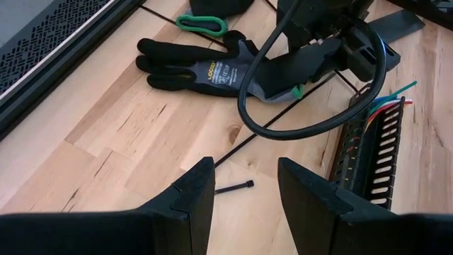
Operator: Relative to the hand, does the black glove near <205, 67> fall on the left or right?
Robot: left
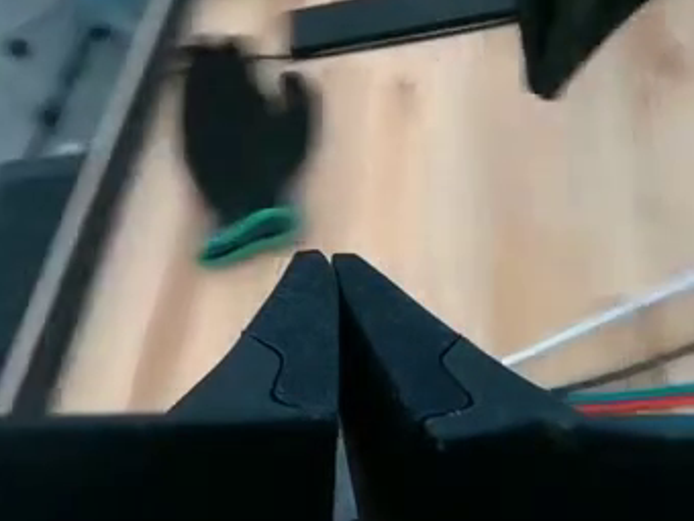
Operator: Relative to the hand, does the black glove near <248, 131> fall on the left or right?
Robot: left
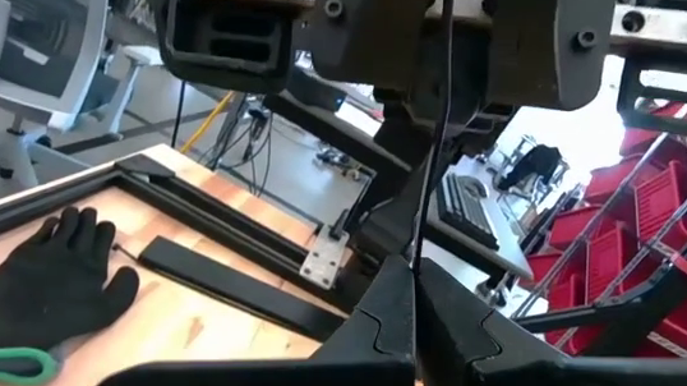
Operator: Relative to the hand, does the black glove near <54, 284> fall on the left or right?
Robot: left
